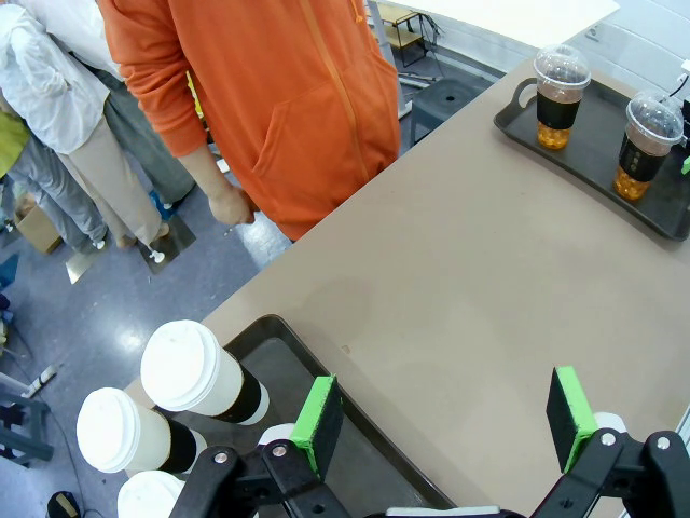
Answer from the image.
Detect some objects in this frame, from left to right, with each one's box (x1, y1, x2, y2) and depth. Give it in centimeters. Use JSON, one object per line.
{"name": "cardboard box", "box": [15, 201, 61, 254], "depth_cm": 196.2}
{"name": "white paper cup", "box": [77, 387, 206, 473], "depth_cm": 31.1}
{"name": "white paper cup", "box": [118, 471, 184, 518], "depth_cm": 27.8}
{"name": "white paper cup", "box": [141, 321, 270, 425], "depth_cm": 33.5}
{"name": "black serving tray", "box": [163, 315, 455, 518], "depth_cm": 40.9}
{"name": "gray stool", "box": [410, 79, 478, 147], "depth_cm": 149.5}
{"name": "black serving tray", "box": [494, 78, 690, 241], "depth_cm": 56.3}
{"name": "clear plastic cup", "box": [534, 44, 591, 150], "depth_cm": 47.2}
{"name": "clear plastic cup", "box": [613, 92, 684, 202], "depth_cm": 40.0}

